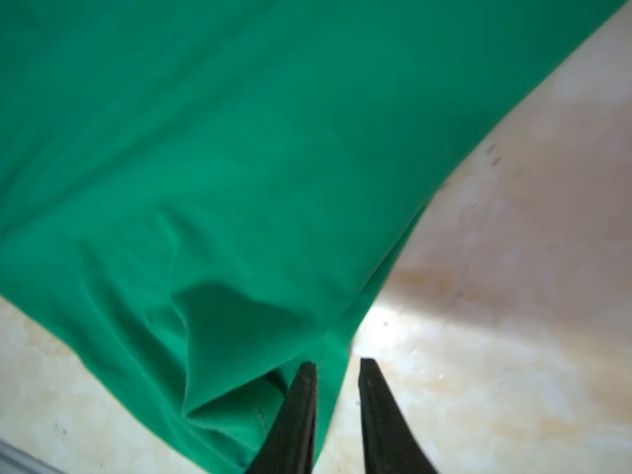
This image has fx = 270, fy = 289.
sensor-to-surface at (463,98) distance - 0.100 m
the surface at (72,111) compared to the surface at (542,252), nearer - the surface at (542,252)
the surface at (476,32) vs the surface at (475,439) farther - the surface at (475,439)
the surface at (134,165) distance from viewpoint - 0.148 m
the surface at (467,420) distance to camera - 0.130 m
